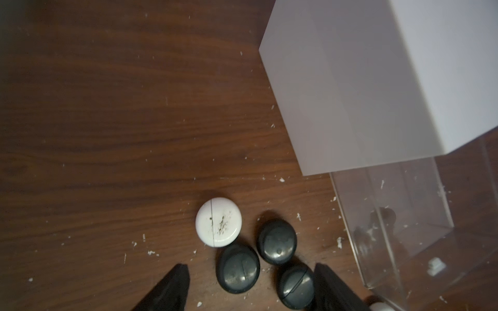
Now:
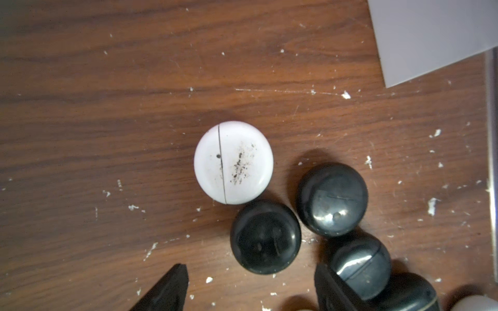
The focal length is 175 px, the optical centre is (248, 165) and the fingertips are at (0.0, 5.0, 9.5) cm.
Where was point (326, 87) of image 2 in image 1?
[270, 176]
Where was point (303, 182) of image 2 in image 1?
[259, 231]
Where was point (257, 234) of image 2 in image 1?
[233, 266]
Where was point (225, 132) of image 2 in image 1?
[215, 204]
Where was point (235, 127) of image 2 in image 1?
[220, 201]
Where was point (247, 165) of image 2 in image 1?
[227, 223]
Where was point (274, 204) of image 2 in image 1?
[242, 245]
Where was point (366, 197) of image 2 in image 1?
[296, 239]
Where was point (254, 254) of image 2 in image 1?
[231, 280]
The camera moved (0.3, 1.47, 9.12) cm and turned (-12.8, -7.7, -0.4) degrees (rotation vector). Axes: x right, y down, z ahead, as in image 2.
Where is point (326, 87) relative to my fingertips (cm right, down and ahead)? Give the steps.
Match in image 1: (270, 176)
Lens distortion: small, but non-square pixels can throw off triangulation
Depth by eye ≈ 12.2 cm
Right of the camera ≈ 5.4 cm
Down from the camera ≈ -5.1 cm
Offset = (right, down, depth) - fingertips = (5.4, -5.1, 12.2) - (0.0, 5.0, 9.5) = (5.4, -10.1, 2.7) cm
Between the fingers? no
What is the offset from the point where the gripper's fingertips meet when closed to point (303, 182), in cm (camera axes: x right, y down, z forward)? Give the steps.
Match in image 1: (259, 231)
Lens distortion: small
Without the rotation = (259, 231) rotated by (12.8, 7.7, 0.4) degrees = (281, 190)
Disparity in x = 281 - 303 = -22 px
Pixels from centre = 281 - 248 = 33 px
Depth = (focal length · move right - pixels from centre · move ahead) / disparity = (175 · 0.3 - 33 · 9.12) / (-22) = (52.5 - 300.96) / (-22) = -248.46 / (-22) = 11.3 cm
Right of the camera = (x - centre x) · depth / focal length = (303 - 248) · 11.3 / 175 = 3.6 cm
Down from the camera = (y - centre y) · depth / focal length = (182 - 165) · 11.3 / 175 = 1.1 cm
Offset = (right, down, depth) - fingertips = (3.6, 1.1, 11.3) - (0.0, 5.0, 9.5) = (3.6, -3.9, 1.8) cm
Between the fingers? no
